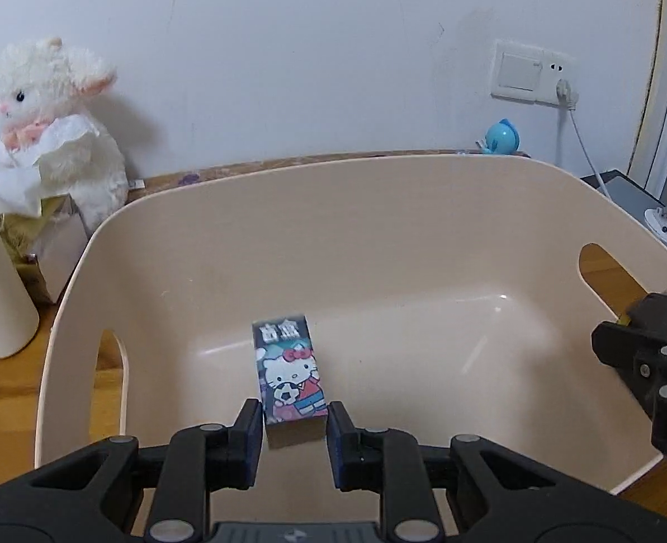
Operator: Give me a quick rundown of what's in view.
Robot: A black two-jaw gripper has a small Hello Kitty box between its fingertips, over a cream plastic tub with cutout handles. Behind the tub there's a white plush toy on the left, a small blue object near the back edge, and a wall switch and socket on the right. Part of another black mechanism shows at the right edge.
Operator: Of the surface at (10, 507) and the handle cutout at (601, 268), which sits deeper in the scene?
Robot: The handle cutout at (601, 268).
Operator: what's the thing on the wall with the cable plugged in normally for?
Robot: It's a power socket, used to supply electricity to plugged-in devices.
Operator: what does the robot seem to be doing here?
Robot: It seems to be picking up or placing a small box at the plastic tub.
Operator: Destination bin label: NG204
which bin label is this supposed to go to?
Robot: NG204
